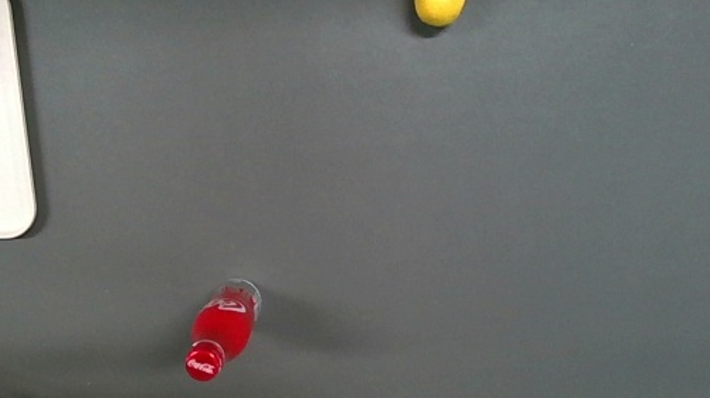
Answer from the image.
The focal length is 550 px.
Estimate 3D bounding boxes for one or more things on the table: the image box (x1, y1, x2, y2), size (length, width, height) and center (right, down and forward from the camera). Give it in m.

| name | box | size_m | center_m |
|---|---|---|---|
| red coca-cola bottle | [185, 278, 261, 381] | [0.049, 0.043, 0.189] | [-0.117, 0.110, 0.493] |

